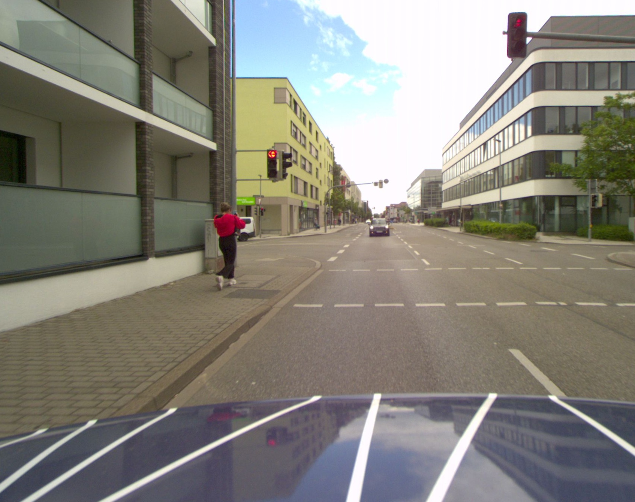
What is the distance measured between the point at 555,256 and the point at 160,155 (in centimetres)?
1609

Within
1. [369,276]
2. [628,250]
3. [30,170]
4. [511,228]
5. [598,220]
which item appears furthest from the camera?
[598,220]

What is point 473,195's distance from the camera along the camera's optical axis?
43340 millimetres

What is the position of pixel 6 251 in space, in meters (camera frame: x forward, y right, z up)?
(5.15, -3.84, 0.04)

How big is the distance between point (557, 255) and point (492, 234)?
476 inches

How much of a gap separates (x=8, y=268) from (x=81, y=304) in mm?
1167

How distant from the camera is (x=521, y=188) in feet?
91.2

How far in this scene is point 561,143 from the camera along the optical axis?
24.3 m

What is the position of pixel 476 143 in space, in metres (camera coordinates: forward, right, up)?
(41.57, 21.28, 14.23)

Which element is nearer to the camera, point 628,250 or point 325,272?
point 325,272

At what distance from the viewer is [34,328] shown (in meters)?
5.44

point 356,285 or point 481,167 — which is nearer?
point 356,285

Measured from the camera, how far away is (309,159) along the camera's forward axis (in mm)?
45225

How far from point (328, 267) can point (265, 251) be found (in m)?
8.62

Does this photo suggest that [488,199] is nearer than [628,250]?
No

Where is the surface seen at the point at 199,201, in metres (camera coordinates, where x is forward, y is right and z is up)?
(10.88, -3.36, 1.51)

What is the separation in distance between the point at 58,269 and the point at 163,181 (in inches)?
215

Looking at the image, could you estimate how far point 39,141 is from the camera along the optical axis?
23.9ft

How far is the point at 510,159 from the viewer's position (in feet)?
99.2

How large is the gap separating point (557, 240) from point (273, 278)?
2448 cm

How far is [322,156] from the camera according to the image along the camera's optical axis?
182ft

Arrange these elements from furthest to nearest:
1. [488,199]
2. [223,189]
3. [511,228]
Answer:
[488,199], [511,228], [223,189]

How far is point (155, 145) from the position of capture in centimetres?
869
